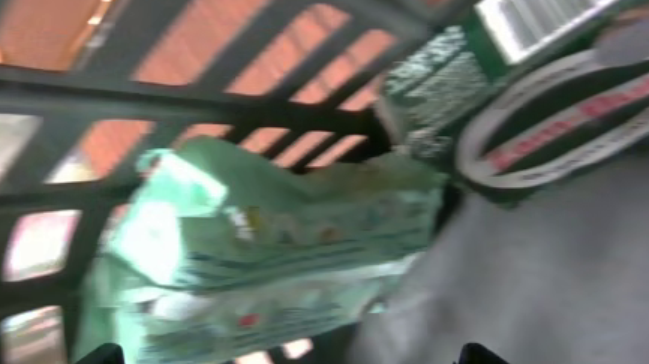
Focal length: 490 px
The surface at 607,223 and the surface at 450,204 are 0.048 meters apart.
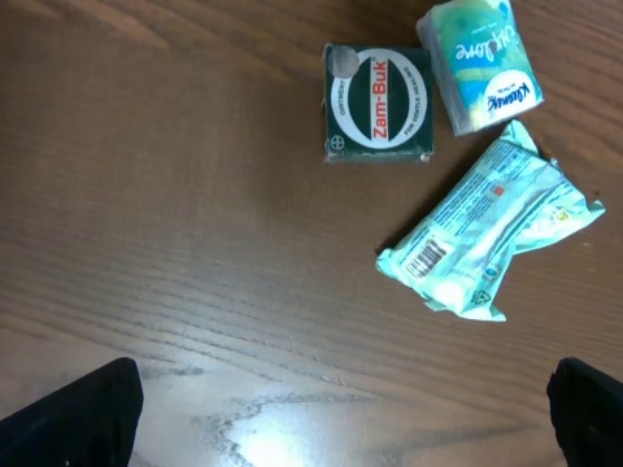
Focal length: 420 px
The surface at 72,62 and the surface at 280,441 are 0.256 meters apart.
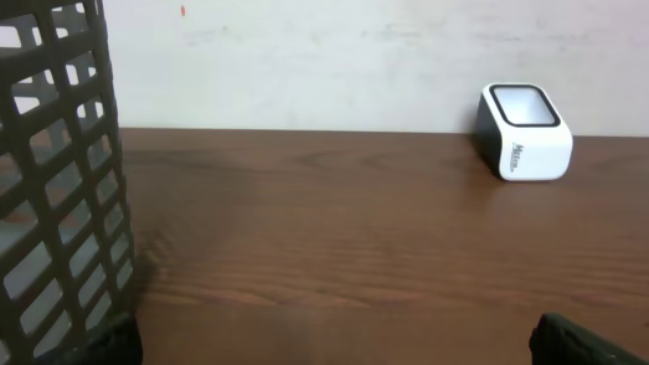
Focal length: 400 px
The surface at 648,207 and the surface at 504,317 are 0.267 meters apart.
